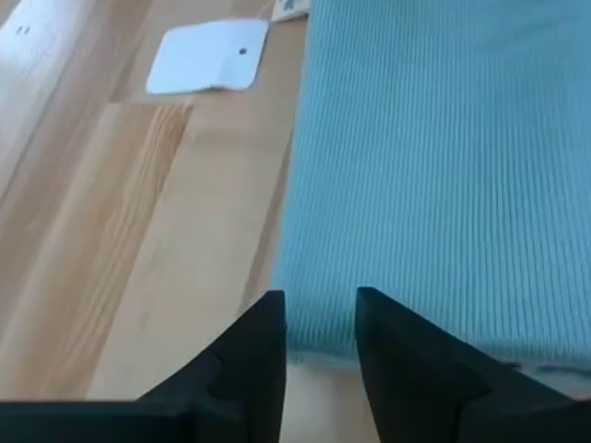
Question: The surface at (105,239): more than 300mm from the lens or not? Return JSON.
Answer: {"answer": false}

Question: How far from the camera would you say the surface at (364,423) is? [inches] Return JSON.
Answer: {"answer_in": 4.7}

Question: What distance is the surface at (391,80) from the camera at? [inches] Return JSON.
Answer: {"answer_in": 6.0}

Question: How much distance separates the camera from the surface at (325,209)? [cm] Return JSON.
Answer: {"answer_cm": 13.9}

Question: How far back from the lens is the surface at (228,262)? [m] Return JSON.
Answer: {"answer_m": 0.149}

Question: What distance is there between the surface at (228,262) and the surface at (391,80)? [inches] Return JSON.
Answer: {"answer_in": 3.1}

